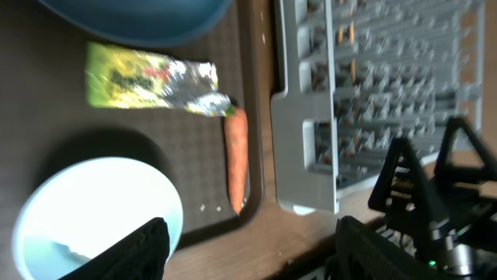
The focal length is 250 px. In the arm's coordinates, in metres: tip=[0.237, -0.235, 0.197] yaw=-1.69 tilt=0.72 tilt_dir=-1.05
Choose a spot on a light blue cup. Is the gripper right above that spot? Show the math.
Light blue cup: at (107, 190)
Spot straight below the gripper: (148, 170)
Offset right in the image ≈ -0.029 m
Offset up in the image ≈ -0.023 m
Image right, in the arm's axes = (cos(yaw), sin(yaw)) = (cos(-1.69), sin(-1.69)) = (-0.119, -0.993)
Image up, in the arm's axes = (-sin(yaw), cos(yaw)) = (0.993, -0.119)
Move = offset right × image right + offset up × image up = -0.029 × (-0.119, -0.993) + (-0.023) × (0.993, -0.119) = (-0.019, 0.032) m
Target = tip + move = (0.237, -0.235) + (-0.019, 0.032) = (0.218, -0.203) m
Distance to move = √((-0.019)² + 0.032²) = 0.037 m
Lined up (within 0.02 m)? 0.037 ≥ 0.02, so no
